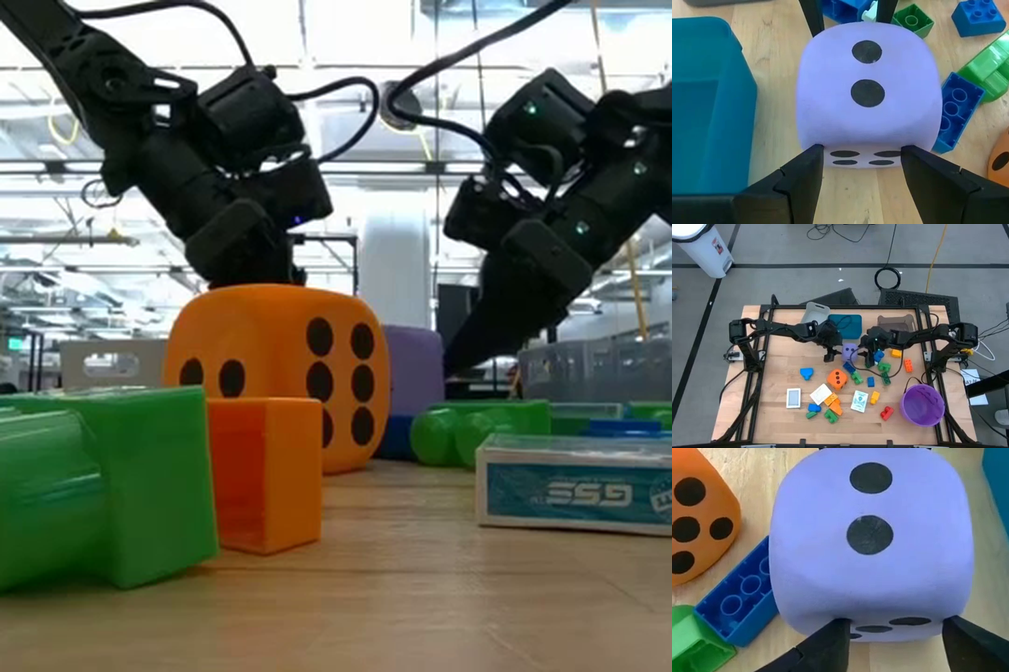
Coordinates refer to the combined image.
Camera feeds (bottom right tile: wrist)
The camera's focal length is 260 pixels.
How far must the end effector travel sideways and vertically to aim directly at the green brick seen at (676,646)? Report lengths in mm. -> Left 111 millimeters, down 24 millimeters
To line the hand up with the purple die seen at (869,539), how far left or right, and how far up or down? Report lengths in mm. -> Left 11 millimeters, up 36 millimeters
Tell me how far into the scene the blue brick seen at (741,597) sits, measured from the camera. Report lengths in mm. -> 156 millimeters
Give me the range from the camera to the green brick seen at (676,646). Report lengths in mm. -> 134 millimeters
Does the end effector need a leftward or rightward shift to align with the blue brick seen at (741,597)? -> Left
